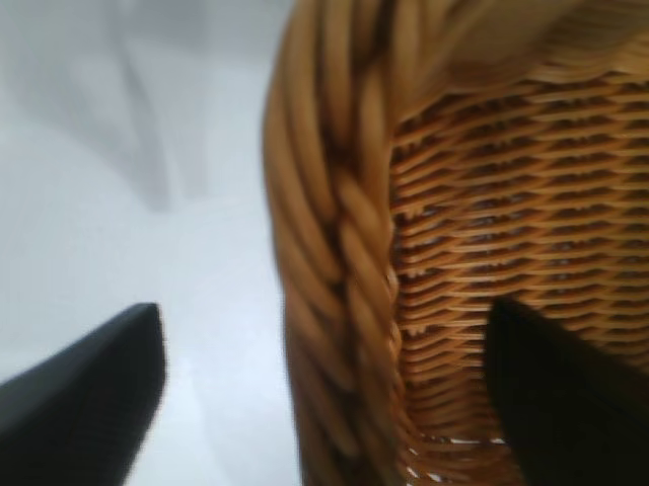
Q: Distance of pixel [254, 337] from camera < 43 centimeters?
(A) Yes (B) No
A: (A) Yes
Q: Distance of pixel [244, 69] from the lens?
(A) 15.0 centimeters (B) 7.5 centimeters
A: (A) 15.0 centimeters
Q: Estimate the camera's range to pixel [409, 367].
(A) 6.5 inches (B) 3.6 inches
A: (A) 6.5 inches
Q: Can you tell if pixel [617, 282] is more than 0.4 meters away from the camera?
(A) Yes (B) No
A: (B) No
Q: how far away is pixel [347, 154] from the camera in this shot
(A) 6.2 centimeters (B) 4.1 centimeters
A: (A) 6.2 centimeters
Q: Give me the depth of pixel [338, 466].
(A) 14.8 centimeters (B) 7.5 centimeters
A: (B) 7.5 centimeters
